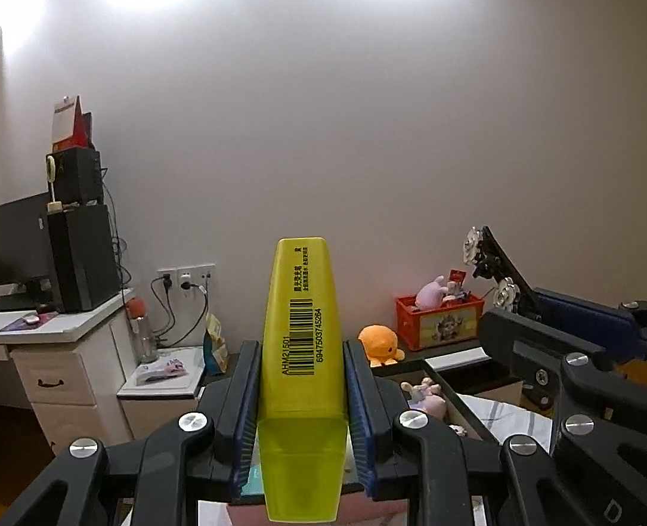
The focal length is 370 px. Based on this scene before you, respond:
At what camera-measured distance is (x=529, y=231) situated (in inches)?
61.94

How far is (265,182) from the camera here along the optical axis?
1.39 meters

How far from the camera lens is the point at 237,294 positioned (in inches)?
56.91

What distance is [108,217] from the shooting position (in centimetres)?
129.9

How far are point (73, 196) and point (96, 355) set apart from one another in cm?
55.3

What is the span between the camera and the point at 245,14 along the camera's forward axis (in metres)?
1.26

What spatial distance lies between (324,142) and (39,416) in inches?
58.28

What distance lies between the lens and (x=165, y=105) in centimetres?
128.9

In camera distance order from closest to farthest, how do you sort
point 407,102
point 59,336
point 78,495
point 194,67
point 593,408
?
point 78,495 < point 593,408 < point 59,336 < point 194,67 < point 407,102

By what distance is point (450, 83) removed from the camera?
4.660 ft

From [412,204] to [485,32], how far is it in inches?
38.35

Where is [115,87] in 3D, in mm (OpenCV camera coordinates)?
(-871, -747, 1242)

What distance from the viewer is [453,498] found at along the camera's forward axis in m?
0.06

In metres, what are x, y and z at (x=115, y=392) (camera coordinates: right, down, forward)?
(-0.708, 0.451, 1.060)

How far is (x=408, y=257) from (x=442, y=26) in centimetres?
108.7

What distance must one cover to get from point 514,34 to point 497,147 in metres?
0.66

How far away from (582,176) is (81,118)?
2345 millimetres

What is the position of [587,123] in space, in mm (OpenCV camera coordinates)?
(1480, -753, 1540)

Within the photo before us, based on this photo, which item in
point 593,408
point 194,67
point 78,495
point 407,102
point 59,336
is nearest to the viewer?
point 78,495

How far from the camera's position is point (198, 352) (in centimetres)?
137.9

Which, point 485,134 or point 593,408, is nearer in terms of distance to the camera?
point 593,408

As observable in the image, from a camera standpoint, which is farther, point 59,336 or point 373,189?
point 373,189

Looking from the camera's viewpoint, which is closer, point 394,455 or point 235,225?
point 394,455
